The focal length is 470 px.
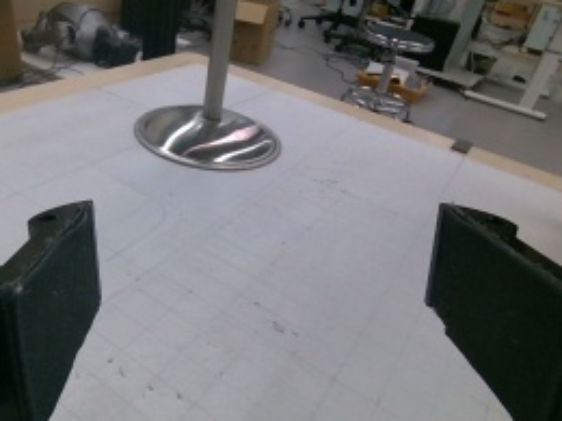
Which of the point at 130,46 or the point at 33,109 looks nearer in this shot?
the point at 33,109

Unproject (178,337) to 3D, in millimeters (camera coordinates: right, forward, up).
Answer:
(-56, 249, -69)

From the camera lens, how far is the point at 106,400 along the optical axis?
0.208 meters

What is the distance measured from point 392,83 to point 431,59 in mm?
729

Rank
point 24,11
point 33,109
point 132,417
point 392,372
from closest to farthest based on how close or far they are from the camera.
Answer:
point 132,417
point 392,372
point 33,109
point 24,11

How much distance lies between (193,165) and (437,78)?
324.9cm

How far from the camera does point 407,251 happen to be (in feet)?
1.220

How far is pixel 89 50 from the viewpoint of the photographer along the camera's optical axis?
2355 mm

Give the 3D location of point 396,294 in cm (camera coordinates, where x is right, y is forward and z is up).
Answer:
(7.5, 32.3, -5.6)

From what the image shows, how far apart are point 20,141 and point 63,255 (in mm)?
373

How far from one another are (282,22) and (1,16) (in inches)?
101.30

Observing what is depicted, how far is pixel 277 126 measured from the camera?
0.532 m

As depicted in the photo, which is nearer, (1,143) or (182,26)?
(1,143)

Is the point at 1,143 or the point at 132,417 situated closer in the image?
the point at 132,417

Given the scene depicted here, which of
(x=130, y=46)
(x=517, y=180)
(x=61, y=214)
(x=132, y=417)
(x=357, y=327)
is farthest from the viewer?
(x=130, y=46)

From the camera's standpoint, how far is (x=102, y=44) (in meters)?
2.352

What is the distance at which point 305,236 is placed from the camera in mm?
359

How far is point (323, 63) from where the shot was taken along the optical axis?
3291 mm

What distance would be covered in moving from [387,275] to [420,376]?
8.5 centimetres

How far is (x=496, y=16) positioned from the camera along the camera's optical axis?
3965 mm

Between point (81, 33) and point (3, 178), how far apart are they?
2337mm

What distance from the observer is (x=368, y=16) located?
12.352ft

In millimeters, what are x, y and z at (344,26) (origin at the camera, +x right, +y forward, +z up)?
(496, 3827, 1468)
